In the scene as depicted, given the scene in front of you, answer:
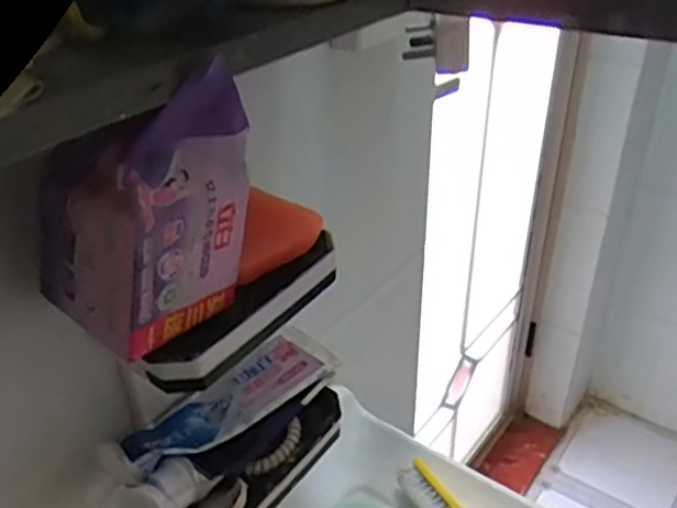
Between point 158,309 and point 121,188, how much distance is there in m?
0.060

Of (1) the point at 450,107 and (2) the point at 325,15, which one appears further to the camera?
(1) the point at 450,107

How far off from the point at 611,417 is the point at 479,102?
3.689ft

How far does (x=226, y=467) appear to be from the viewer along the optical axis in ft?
1.396

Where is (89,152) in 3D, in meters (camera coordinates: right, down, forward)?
(-0.101, -0.041, 0.289)

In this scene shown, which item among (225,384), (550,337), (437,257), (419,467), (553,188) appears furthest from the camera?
(550,337)

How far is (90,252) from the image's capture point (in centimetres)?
30.0

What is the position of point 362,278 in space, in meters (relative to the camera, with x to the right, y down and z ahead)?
(0.022, 0.023, 0.653)

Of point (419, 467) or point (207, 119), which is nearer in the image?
point (207, 119)

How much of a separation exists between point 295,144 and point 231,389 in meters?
0.189

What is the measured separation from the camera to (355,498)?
23.99 inches

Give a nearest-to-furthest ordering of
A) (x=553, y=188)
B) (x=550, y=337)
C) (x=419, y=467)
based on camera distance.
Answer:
(x=419, y=467) < (x=553, y=188) < (x=550, y=337)

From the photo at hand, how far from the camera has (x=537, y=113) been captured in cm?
140.2

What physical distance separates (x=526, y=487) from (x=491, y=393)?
234 millimetres

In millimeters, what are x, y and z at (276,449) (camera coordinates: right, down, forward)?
(-39, 122, 443)

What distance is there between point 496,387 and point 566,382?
8.22 inches

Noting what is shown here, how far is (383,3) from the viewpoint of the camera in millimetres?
373

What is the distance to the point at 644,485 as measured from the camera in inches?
64.95

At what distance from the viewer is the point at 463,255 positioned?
123.4 cm

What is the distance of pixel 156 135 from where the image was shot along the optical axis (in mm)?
276

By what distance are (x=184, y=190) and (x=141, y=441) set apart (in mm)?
209

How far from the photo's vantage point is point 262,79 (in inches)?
19.58

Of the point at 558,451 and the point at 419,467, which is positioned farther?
the point at 558,451
